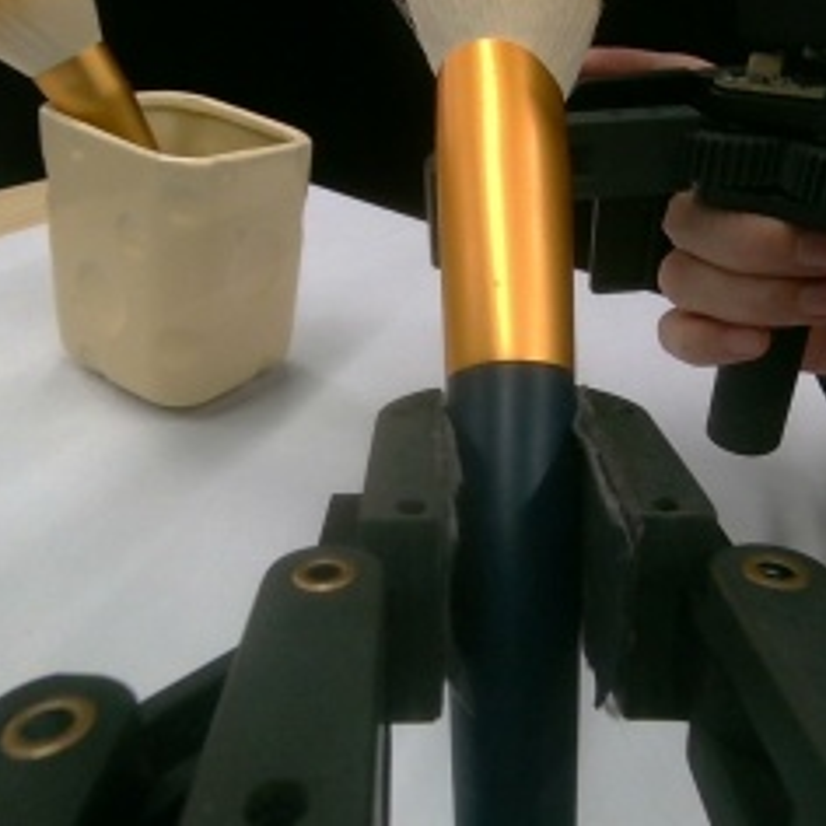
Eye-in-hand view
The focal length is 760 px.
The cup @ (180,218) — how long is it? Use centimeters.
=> 13.7 centimeters.
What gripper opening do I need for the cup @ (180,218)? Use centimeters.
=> 9.7 centimeters wide.
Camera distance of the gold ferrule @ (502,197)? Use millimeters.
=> Maybe 85 millimeters.
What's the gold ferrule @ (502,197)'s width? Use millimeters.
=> Around 15 millimeters, I'd say.
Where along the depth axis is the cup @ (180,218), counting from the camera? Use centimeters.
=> Somewhere near 26.9 centimeters.
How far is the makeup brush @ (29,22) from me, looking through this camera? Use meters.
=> That's 0.251 meters.
